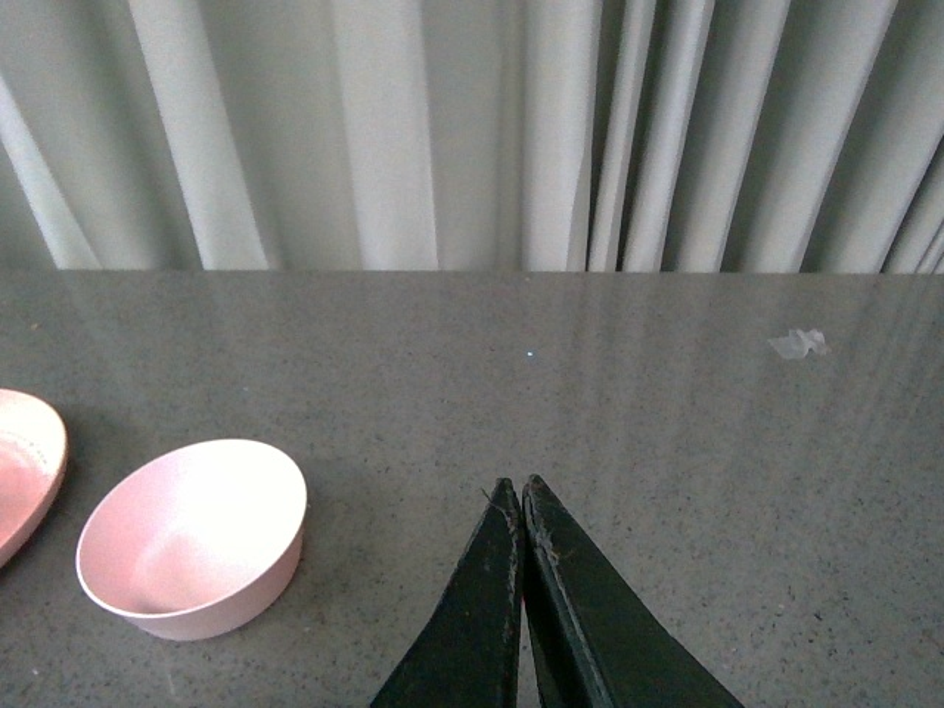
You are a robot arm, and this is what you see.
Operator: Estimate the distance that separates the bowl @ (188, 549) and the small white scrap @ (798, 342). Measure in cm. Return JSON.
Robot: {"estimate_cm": 52.8}
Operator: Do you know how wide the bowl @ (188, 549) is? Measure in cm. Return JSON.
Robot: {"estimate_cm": 11.8}
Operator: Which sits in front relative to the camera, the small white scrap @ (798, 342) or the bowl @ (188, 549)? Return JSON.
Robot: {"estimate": "bowl"}
